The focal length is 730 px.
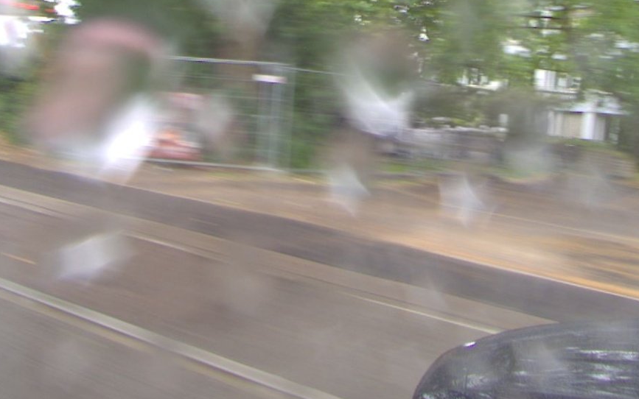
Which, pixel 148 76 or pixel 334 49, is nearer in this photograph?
pixel 148 76

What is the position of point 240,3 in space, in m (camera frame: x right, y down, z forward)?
(-1.63, -3.86, 14.54)

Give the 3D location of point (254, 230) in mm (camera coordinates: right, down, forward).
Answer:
(-748, 343, 8371)

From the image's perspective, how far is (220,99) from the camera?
13896 mm

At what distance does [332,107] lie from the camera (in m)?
15.2

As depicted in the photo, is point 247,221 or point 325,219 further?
point 325,219

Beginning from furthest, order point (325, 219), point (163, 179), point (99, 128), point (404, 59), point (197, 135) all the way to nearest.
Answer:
point (404, 59), point (99, 128), point (197, 135), point (163, 179), point (325, 219)

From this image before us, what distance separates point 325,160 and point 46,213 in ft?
25.1

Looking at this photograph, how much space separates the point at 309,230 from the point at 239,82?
6.09 metres

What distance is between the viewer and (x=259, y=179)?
1241 cm

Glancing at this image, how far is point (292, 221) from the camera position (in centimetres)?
907

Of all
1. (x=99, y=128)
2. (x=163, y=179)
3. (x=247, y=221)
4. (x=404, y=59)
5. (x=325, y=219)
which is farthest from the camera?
(x=404, y=59)

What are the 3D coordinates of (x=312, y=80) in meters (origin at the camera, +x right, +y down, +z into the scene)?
(-0.17, -2.58, 16.19)

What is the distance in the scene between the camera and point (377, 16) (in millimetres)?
45654

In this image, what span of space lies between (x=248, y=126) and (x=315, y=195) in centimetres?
323

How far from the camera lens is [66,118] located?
14480 mm

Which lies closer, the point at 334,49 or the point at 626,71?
the point at 334,49

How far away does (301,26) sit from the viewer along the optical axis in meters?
15.5

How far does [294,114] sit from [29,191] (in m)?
6.40

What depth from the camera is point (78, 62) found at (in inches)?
543

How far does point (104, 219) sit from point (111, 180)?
134 inches

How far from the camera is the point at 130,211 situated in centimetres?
892

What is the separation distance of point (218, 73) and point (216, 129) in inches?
44.8
